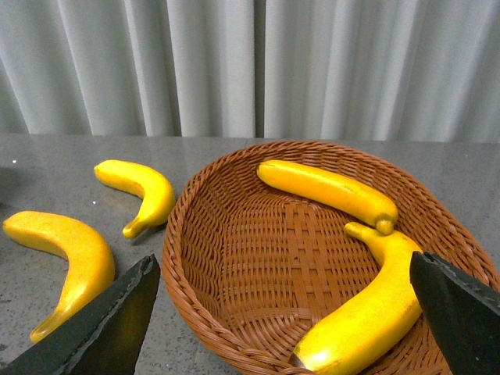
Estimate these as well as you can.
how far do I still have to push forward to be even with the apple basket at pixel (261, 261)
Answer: 6.2 in forward.
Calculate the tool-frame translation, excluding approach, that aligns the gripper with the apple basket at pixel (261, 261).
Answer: 0.1 in right and 5.7 in down.
